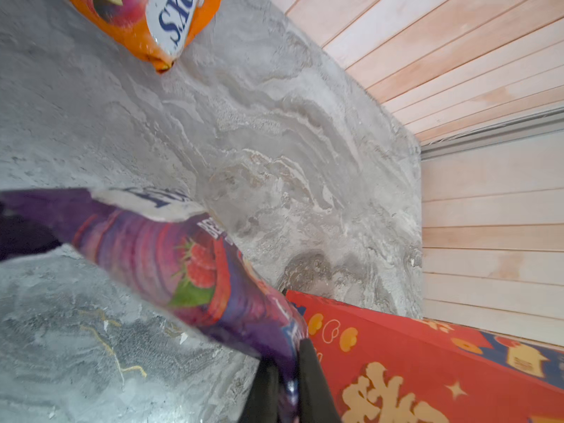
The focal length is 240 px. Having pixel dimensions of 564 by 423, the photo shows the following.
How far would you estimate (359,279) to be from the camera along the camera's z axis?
414 millimetres

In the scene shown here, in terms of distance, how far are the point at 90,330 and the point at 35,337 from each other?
28mm

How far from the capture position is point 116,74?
0.194 meters

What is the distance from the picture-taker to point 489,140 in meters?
0.584

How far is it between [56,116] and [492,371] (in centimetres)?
33.8

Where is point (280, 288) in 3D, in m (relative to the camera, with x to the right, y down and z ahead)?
(-0.002, 0.090, 0.292)

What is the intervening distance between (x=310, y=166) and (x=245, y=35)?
0.547 ft

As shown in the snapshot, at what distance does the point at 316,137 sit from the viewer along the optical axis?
35.5cm

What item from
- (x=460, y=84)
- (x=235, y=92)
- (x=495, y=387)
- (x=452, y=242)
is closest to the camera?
(x=495, y=387)

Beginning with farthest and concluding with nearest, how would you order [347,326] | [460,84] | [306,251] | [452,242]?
[452,242] → [460,84] → [306,251] → [347,326]

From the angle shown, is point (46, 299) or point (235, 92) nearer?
point (46, 299)

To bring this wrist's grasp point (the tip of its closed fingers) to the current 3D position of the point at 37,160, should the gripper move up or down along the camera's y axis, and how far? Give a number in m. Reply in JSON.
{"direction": "up", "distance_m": 0.085}

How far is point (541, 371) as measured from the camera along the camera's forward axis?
159mm

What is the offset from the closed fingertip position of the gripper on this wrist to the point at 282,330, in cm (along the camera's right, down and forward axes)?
(-0.2, -1.3, -0.8)

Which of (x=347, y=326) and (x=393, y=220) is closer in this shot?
(x=347, y=326)

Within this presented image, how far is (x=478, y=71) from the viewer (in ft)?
1.368

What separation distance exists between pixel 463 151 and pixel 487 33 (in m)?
0.358

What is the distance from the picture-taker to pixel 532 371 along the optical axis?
0.155 meters

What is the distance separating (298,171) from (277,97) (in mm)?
92

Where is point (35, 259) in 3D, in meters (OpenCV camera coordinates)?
(-0.160, 0.029, 0.158)

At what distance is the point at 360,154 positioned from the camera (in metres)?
0.438

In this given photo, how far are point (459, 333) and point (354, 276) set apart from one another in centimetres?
20.5

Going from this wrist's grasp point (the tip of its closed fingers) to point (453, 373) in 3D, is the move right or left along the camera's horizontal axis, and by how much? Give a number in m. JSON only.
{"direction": "right", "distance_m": 0.119}

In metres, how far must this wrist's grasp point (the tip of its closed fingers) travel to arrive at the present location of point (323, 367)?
0.147

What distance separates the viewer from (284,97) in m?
0.317

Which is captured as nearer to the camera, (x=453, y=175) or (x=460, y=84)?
(x=460, y=84)

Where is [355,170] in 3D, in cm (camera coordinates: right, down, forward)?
(13.1, -6.8, 42.3)
